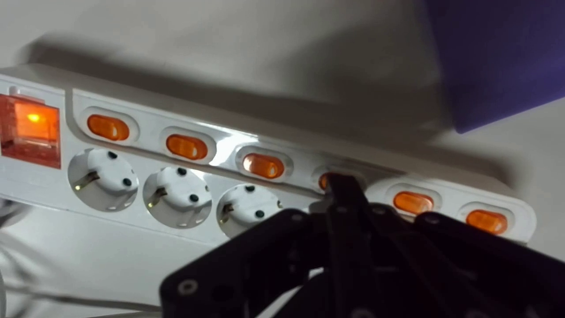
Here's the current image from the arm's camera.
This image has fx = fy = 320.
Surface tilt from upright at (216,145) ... 88°
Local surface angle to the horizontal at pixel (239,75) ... 0°
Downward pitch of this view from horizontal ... 68°
